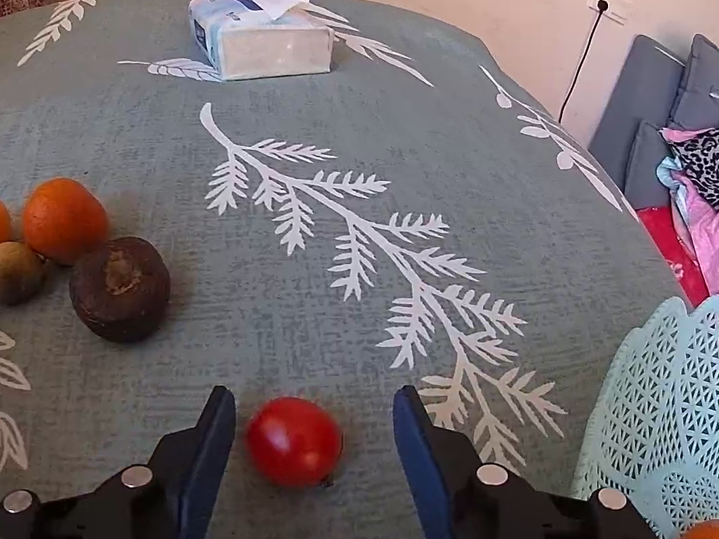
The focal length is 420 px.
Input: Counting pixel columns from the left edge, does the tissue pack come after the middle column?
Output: no
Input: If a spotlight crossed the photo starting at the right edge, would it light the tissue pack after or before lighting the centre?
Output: after
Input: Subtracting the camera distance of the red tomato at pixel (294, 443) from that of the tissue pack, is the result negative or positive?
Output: positive
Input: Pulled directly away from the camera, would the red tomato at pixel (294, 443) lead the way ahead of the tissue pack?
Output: no
